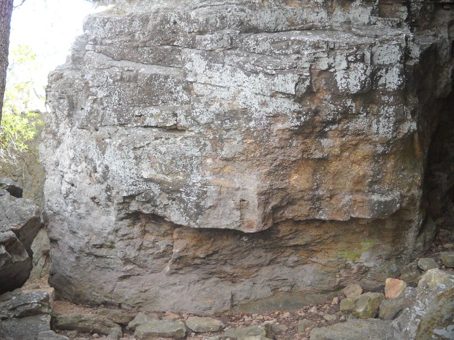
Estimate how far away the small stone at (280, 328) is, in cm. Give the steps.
Edges: (271, 326), (288, 328)
Physical size ≈ 18.6 cm
Size in the image = √((288 - 271)² + (328 - 326)²) = 17 px
Focal length ≈ 500 px
Depth = focal length × physical size / size in the image = 500 × 18.6 / 17 = 547.1 cm
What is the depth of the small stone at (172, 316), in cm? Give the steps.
Edges: (164, 314), (180, 316)
Physical size ≈ 18.4 cm
Size in the image = √((180 - 164)² + (316 - 314)²) = 16 px
Depth = focal length × physical size / size in the image = 500 × 18.4 / 16 = 575.0 cm
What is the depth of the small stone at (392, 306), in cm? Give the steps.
Edges: (379, 307), (403, 307)
Physical size ≈ 24.3 cm
Size in the image = 403 - 379 = 24 px
Depth = focal length × physical size / size in the image = 500 × 24.3 / 24 = 506.2 cm
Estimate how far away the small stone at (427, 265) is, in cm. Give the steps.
Edges: (417, 264), (437, 264)
Physical size ≈ 23.0 cm
Size in the image = 437 - 417 = 20 px
Depth = focal length × physical size / size in the image = 500 × 23.0 / 20 = 575.0 cm
